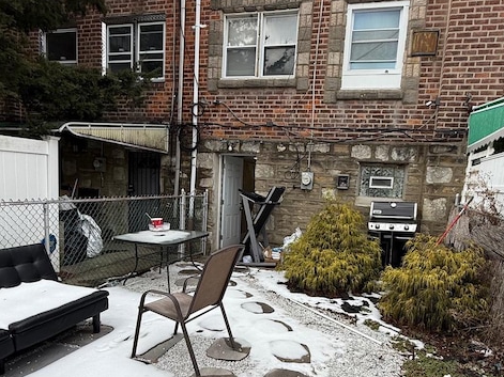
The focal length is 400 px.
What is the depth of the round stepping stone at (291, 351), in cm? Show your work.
Opposite edges: (271, 349), (310, 353)
True size: about 36.8 cm
Size in pixels = sqrt((310 - 271)^2 + (353 - 349)^2) = 39 px
Depth = focal length * true size / size in pixels = 400 * 36.8 / 39 = 377.4 cm
